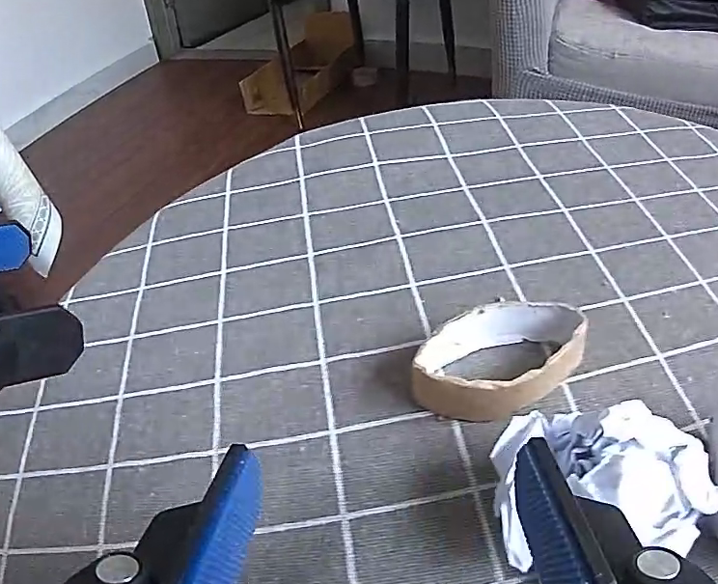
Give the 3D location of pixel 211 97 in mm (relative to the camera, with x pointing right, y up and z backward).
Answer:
(-483, 630, -1822)

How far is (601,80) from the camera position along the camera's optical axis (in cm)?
89.7

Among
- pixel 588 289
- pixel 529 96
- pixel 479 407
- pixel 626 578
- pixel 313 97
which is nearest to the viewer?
pixel 626 578

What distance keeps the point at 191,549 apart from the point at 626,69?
100.2 cm

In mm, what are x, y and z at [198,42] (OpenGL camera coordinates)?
(-705, 1077, -2350)

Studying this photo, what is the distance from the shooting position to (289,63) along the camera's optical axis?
4.707ft

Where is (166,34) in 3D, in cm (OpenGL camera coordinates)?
(-81.1, 107.1, -221.8)

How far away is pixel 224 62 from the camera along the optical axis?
6.937ft

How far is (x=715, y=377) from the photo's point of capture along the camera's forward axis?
18.5 cm

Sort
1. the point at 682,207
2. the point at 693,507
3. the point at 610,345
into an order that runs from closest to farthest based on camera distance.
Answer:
the point at 693,507, the point at 610,345, the point at 682,207

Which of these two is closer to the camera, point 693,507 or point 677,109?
point 693,507

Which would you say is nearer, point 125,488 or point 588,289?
point 125,488

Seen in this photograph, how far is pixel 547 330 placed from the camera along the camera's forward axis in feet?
0.681

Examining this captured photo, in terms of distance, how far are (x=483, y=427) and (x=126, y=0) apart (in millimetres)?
2403

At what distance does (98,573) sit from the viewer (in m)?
0.074

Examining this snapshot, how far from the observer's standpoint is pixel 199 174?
1.433 meters

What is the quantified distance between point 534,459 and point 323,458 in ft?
0.308

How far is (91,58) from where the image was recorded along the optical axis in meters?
1.983

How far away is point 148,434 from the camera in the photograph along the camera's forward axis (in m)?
0.200

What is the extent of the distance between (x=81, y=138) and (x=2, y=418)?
1.831m

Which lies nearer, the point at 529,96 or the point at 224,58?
the point at 529,96

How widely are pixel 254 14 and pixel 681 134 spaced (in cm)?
263.1

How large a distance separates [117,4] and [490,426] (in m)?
2.374
